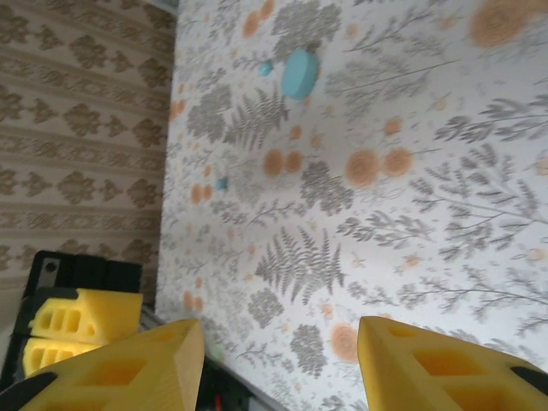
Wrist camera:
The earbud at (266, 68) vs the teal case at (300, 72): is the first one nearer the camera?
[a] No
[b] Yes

a

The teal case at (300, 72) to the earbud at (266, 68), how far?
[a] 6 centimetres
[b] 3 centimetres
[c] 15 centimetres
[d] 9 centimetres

d

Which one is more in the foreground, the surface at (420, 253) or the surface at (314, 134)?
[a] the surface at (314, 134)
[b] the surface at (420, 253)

b

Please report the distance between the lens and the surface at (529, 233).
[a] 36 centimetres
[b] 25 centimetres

b

